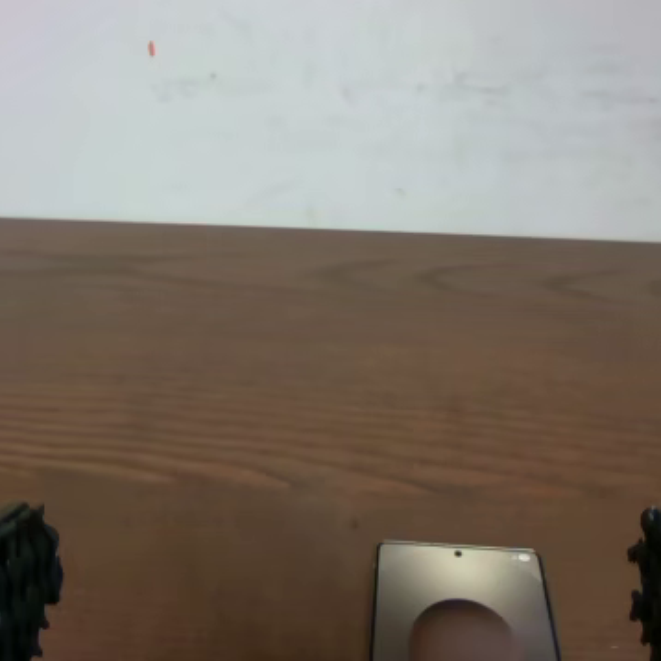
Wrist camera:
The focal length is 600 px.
(1) Left/right offset of the phone with respect to the end effector? [inches] Format: JSON Count right as positive.
Solution: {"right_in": 1.8}
(2) After a 3 inches push forward along its pointing axis, is the end effector still shy of the phone? Format: JSON
Solution: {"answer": true}
